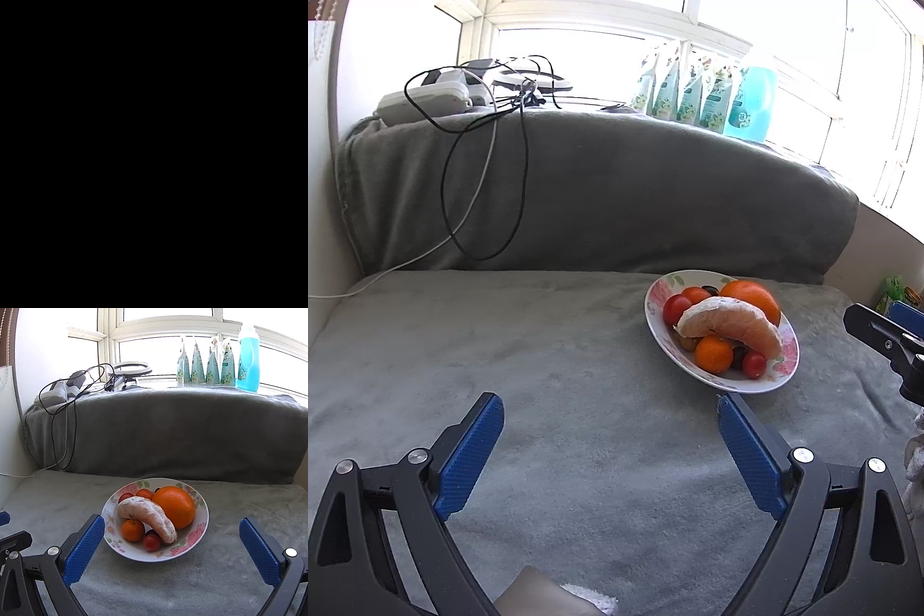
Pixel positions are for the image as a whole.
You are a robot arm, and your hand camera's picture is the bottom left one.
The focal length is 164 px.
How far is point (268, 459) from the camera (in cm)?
33.3
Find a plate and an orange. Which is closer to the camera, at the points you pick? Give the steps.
Plate: at (197, 515), depth ≈ 26.2 cm
Orange: at (174, 505), depth ≈ 23.4 cm
Comparison: 23.4 < 26.2
Answer: orange
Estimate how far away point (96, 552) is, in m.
0.22
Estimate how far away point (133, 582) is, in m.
0.18
